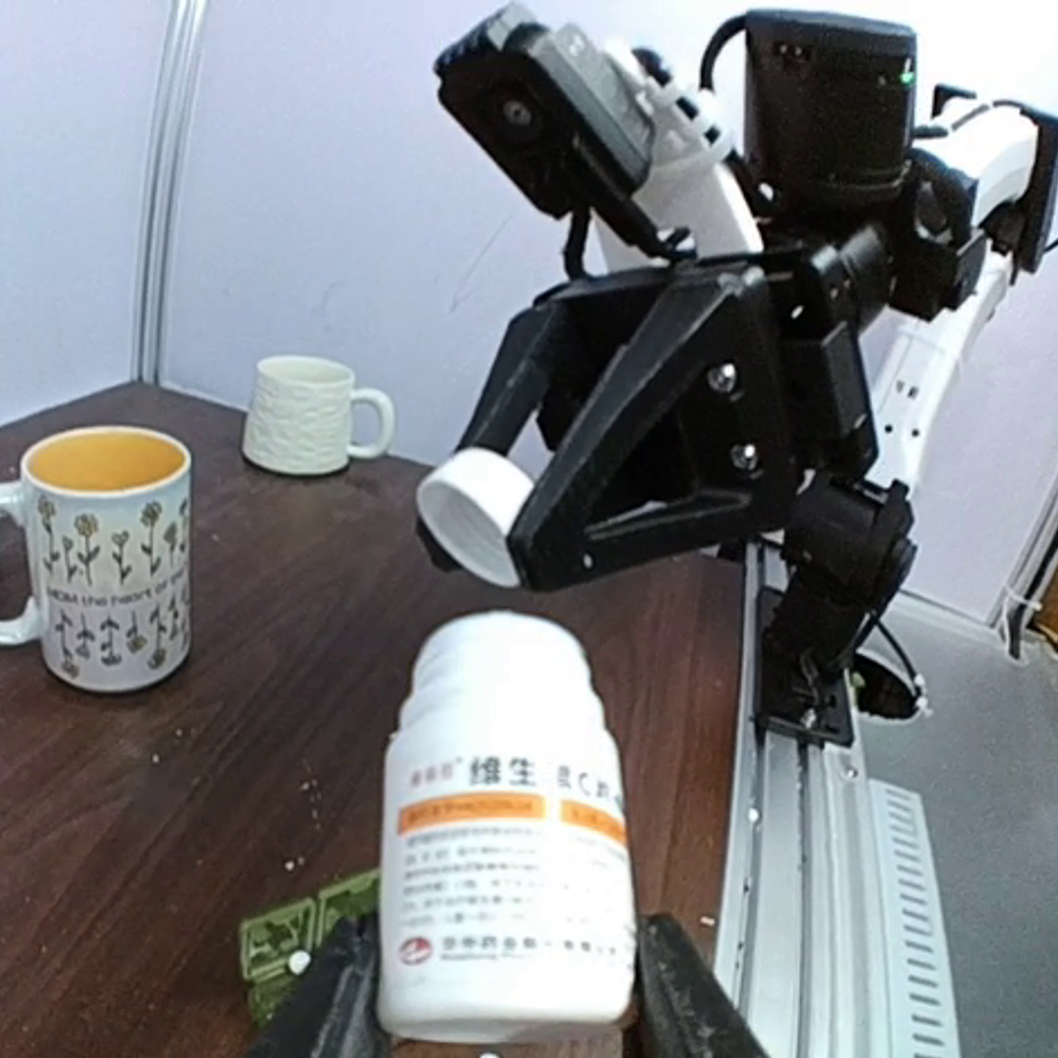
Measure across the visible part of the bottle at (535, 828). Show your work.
True size ≈ 3.0 cm
Edge pixels: (384, 825), (624, 830)
Size in pixels = √((624 − 384)² + (830 − 825)²) = 240 px
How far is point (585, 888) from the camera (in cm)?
7.9
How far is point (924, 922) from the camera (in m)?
0.321
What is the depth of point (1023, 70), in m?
0.468
